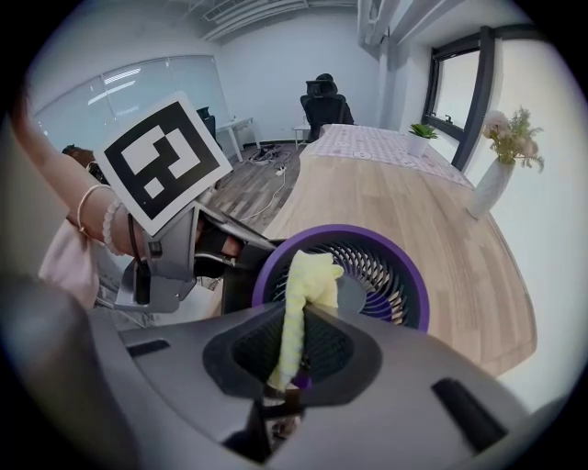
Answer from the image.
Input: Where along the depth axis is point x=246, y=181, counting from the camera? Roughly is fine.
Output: Close to 199 centimeters.
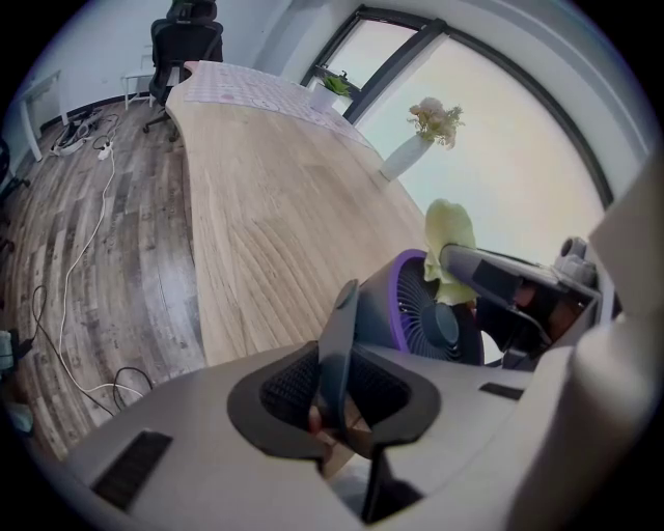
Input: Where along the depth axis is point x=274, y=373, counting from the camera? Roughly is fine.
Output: Close to 6 centimeters.
